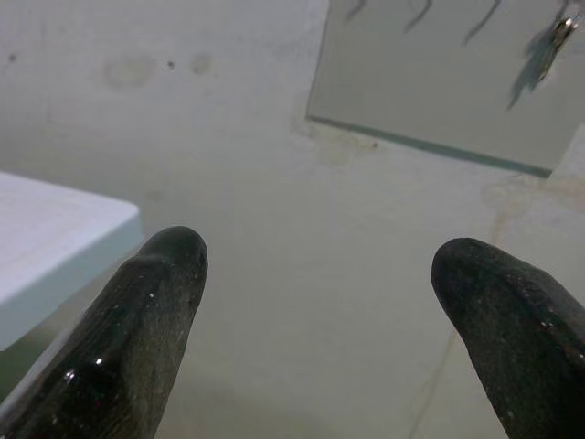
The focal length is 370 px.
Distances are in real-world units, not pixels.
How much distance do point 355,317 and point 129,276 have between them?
1.732ft

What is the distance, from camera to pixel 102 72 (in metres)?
0.499

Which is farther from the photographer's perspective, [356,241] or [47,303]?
[356,241]

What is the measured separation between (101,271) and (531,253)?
0.507 metres

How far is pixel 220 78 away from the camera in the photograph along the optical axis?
470mm

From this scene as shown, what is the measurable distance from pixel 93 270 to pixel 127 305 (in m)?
0.332

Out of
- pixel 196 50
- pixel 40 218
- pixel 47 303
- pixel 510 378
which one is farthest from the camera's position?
pixel 196 50

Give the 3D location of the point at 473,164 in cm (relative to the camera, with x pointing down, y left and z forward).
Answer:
(-6.8, -21.4, 44.7)

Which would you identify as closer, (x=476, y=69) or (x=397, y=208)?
(x=476, y=69)

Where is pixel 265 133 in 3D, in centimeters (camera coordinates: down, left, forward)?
(-11.3, 4.1, 48.6)

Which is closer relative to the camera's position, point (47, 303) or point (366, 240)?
point (47, 303)

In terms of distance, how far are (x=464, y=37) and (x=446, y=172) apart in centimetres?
15.1

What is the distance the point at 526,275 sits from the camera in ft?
0.242

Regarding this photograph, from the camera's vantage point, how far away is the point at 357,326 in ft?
1.875

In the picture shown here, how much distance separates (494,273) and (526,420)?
27mm

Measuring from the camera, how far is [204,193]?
1.760 feet

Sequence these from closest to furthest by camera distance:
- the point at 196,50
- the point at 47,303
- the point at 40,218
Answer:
1. the point at 47,303
2. the point at 40,218
3. the point at 196,50

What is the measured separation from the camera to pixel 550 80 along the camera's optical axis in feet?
1.301

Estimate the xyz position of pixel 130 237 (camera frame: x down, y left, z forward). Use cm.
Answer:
(1.9, 18.5, 41.1)

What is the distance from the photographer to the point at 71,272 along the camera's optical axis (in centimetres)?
32.3

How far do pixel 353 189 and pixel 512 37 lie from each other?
9.39 inches

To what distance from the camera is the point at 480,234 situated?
0.479m

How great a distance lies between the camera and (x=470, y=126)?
0.430 metres
